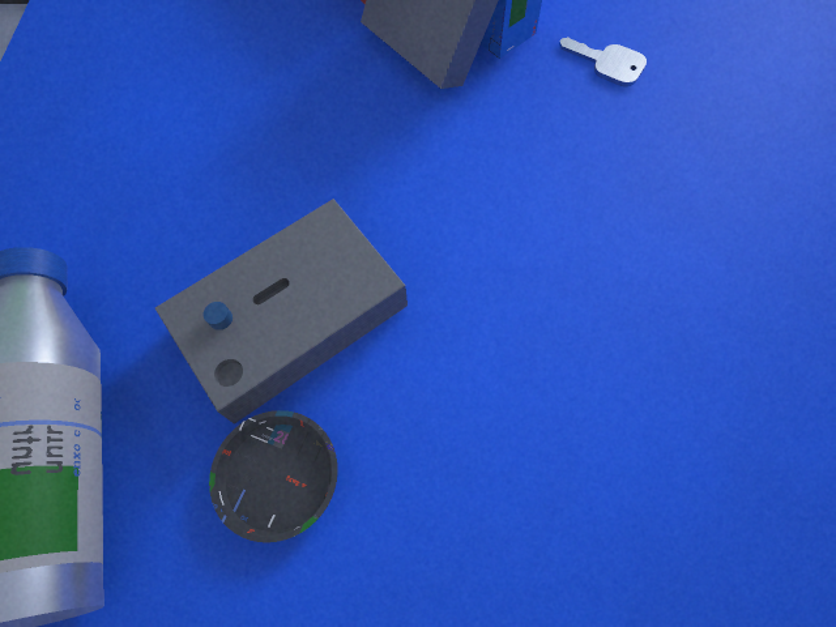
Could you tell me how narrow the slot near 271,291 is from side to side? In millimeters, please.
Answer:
6
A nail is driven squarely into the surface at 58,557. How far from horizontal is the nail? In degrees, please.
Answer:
32
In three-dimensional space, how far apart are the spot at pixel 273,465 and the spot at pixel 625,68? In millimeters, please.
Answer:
293
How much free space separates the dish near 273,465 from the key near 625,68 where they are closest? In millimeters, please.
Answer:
257
